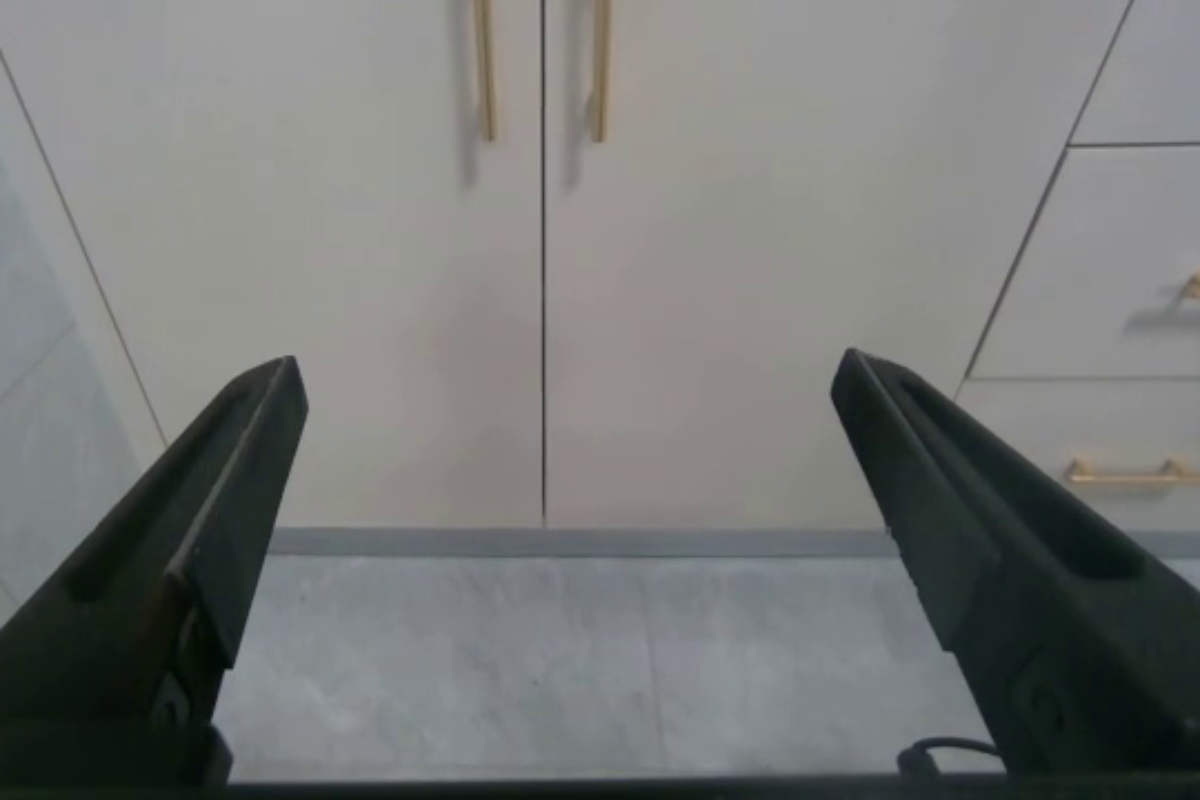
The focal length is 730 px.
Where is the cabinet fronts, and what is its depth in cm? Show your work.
Position in the image: (703, 265)
Opposite edges: (547, 263), (1012, 263)
Apparent size = 1012 - 547 = 465 px
Actual size ≈ 40.0 cm
Depth = focal length × actual size / apparent size = 730 × 40.0 / 465 = 62.8 cm
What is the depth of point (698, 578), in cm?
92.8
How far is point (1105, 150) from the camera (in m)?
0.558
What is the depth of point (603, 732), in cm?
79.5
